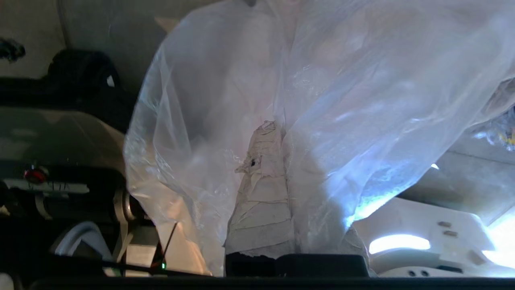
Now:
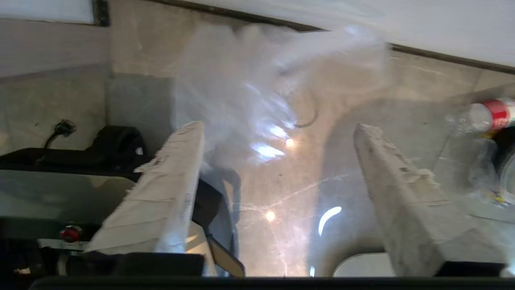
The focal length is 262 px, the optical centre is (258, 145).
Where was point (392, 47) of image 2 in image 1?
out of view
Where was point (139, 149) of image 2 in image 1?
[109, 78]
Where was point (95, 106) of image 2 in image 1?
[49, 24]
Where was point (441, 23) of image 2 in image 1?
out of view
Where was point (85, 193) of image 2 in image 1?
[42, 130]
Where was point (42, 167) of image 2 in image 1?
out of view
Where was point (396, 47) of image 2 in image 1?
out of view
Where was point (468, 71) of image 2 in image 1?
out of view
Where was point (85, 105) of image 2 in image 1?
[37, 22]
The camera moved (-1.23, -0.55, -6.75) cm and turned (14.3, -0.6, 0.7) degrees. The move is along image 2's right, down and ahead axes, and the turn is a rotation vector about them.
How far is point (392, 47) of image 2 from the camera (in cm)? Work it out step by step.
Same point in image 1: out of view, so can't triangulate
Depth by eye ≈ 54.5 cm
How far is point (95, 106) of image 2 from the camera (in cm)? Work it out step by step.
Same point in image 1: (49, 24)
Lens distortion: small
Without the rotation = (49, 24) rotated by (-14.3, 0.6, -0.7) degrees = (68, 99)
Parallax in x = 68 − 95 = -27 px
Pixels from centre = 68 − 258 = -190 px
Depth = (focal length × move right − pixels from centre × move ahead) ÷ parallax = (262 × (-1.23) − (-190) × (-6.75)) ÷ (-27) = (-322.26 − 1282.5) ÷ (-27) = -1604.76 ÷ (-27) = 59.4 cm
